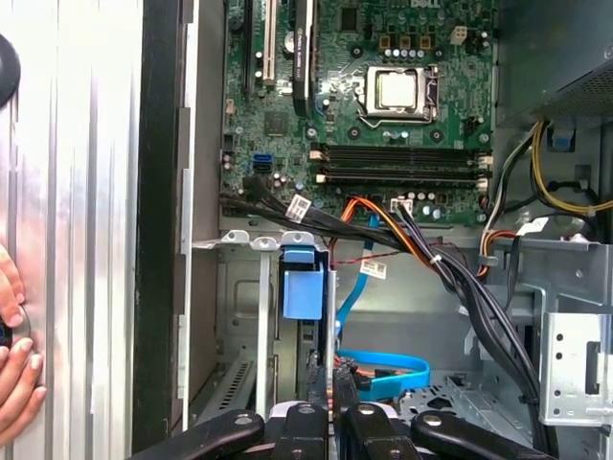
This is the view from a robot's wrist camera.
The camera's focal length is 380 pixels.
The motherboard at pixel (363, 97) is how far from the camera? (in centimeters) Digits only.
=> 34.3
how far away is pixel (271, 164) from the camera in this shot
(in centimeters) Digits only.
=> 34.1
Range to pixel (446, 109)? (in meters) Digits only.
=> 0.343
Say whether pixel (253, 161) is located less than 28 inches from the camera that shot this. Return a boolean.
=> true
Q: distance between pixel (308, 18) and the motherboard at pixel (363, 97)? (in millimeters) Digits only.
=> 91
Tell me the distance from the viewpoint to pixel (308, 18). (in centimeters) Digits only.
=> 27.5
